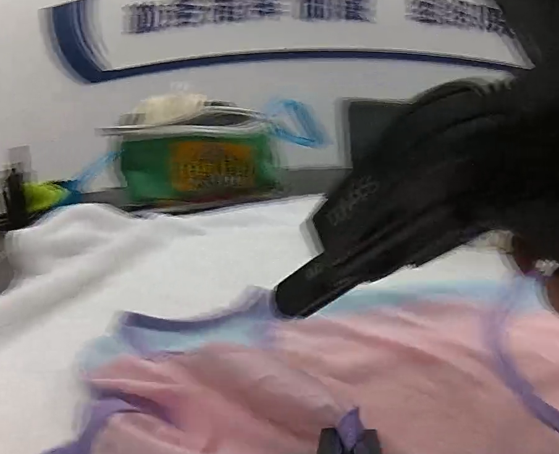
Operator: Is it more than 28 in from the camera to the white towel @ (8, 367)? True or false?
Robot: False
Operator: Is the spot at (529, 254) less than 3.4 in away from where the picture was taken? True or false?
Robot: False
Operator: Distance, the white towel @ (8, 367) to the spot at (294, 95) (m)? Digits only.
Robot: 2.515
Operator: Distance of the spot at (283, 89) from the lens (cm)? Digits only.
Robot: 263.5
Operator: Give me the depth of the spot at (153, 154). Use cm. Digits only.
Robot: 76.0
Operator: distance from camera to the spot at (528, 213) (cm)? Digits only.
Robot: 13.5
